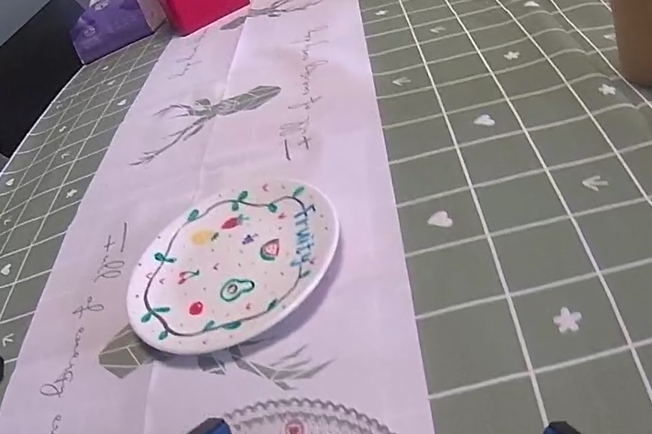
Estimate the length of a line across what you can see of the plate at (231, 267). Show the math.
Real size ≈ 14.4 cm
Edges: (139, 336), (324, 197)
Apparent size = √((324 − 139)² + (336 − 197)²) = 231 px
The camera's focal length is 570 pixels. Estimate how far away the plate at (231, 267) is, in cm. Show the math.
Depth = focal length × real size / apparent size = 570 × 14.4 / 231 = 35.5 cm
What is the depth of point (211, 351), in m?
0.30
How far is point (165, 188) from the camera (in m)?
0.44
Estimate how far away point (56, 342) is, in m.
0.35
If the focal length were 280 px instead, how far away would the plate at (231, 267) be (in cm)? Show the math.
Depth = focal length × real size / apparent size = 280 × 14.4 / 231 = 17.5 cm
